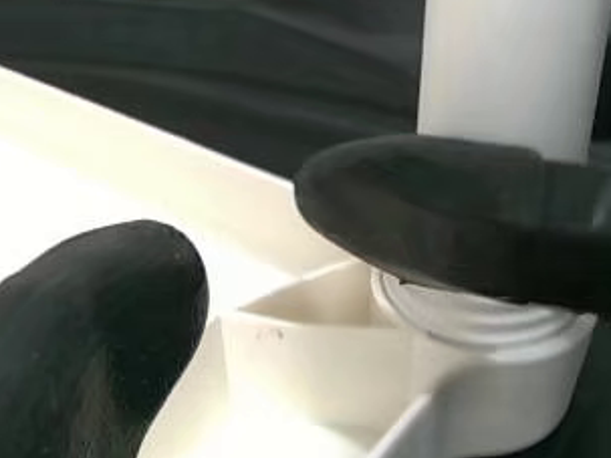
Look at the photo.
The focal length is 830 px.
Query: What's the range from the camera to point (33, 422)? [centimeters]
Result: 6.5 centimeters
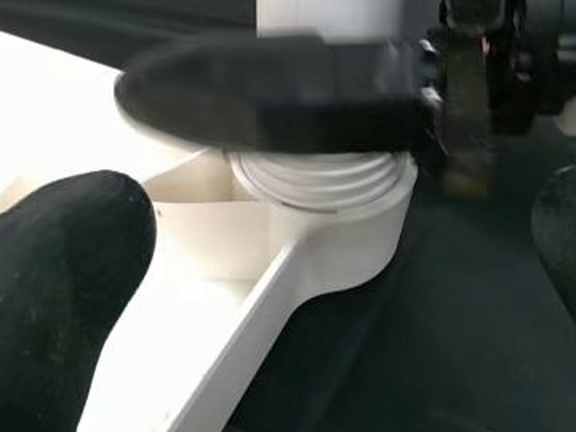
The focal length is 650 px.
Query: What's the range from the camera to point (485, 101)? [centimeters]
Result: 11.5 centimeters
